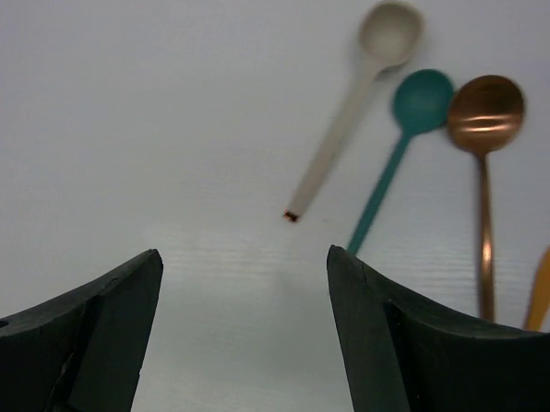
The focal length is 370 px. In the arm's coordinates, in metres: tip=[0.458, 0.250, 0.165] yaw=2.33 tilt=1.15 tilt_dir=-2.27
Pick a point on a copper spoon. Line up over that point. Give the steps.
Copper spoon: at (485, 114)
Where the gripper would land: (296, 279)
Gap right in the image ≈ 0.137 m
Gap up in the image ≈ 0.103 m
Image right, in the arm's axes = (cos(yaw), sin(yaw)) = (cos(2.33), sin(2.33)) = (-0.688, 0.725)
Image up, in the arm's axes = (-sin(yaw), cos(yaw)) = (-0.725, -0.688)
Move = gap right * image right + gap up * image up = 0.137 * (-0.688, 0.725) + 0.103 * (-0.725, -0.688) = (-0.169, 0.028) m
Goal = tip + move = (0.458, 0.250) + (-0.169, 0.028) = (0.289, 0.278) m
Distance to move = sqrt((-0.169)^2 + 0.028^2) = 0.171 m
Lined up already (within 0.02 m)? 0.171 >= 0.02, so no
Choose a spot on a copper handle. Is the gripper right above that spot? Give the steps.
Copper handle: at (487, 286)
Where the gripper would land: (296, 279)
Gap right in the image ≈ 0.125 m
Gap up in the image ≈ -0.009 m
Image right, in the arm's axes = (cos(yaw), sin(yaw)) = (cos(2.33), sin(2.33)) = (-0.688, 0.725)
Image up, in the arm's axes = (-sin(yaw), cos(yaw)) = (-0.725, -0.688)
Move = gap right * image right + gap up * image up = 0.125 * (-0.688, 0.725) + (-0.009) * (-0.725, -0.688) = (-0.079, 0.097) m
Goal = tip + move = (0.458, 0.250) + (-0.079, 0.097) = (0.379, 0.347) m
Distance to move = sqrt((-0.079)^2 + 0.097^2) = 0.125 m
Lined up (within 0.02 m)? 0.125 >= 0.02, so no
